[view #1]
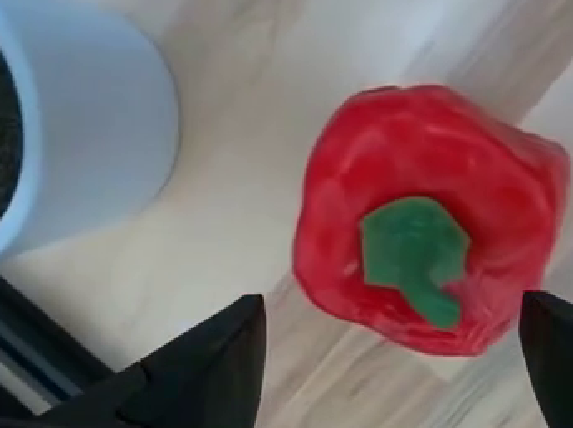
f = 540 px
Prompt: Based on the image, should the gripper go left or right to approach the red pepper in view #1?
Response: right

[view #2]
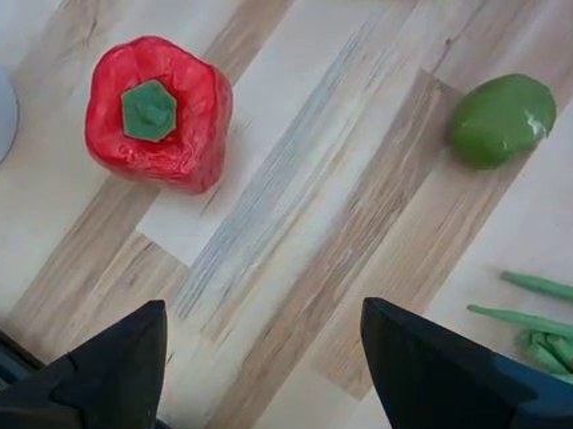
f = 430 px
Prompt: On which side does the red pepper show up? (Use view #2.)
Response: left

